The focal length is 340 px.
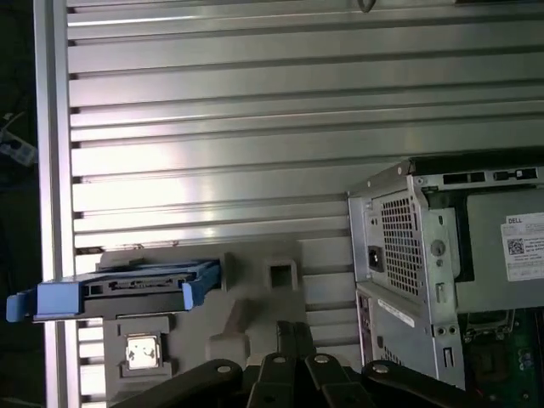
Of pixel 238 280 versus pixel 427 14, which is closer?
pixel 238 280

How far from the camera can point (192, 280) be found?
221mm

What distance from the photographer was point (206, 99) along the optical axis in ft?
1.255

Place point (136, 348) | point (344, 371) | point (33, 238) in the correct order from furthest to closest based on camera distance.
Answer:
point (33, 238) → point (136, 348) → point (344, 371)

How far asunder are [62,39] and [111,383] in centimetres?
38.8

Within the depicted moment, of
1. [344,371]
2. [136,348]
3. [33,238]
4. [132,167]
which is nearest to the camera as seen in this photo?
[344,371]

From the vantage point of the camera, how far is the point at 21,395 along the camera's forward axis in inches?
45.52

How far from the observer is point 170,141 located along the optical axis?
379 mm

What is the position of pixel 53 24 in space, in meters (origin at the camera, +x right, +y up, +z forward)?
(-0.254, 0.214, 0.386)

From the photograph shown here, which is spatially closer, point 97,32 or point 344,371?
point 344,371

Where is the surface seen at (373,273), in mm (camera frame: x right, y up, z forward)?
(104, -66, 342)

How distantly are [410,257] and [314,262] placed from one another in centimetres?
14.0

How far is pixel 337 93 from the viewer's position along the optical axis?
0.385 m

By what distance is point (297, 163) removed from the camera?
1.247 ft

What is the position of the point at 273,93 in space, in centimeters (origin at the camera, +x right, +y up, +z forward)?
(0.2, 13.2, 38.4)

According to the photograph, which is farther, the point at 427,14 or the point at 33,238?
the point at 33,238

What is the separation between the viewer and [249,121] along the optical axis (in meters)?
0.382

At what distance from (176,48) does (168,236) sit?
0.712 feet

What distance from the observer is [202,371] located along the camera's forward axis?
105mm

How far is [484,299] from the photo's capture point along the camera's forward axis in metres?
0.215

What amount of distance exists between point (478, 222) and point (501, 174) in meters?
0.033

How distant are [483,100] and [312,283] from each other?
291 millimetres

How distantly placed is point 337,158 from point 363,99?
0.075m
